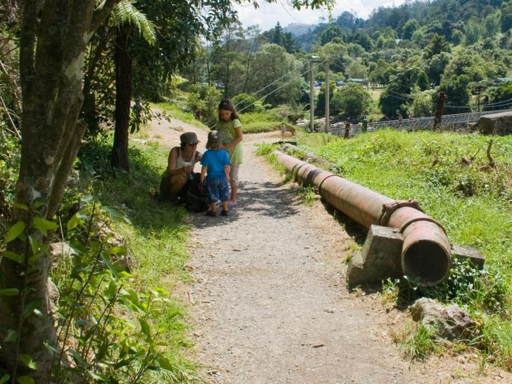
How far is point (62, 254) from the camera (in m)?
4.01
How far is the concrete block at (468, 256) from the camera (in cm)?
502.0
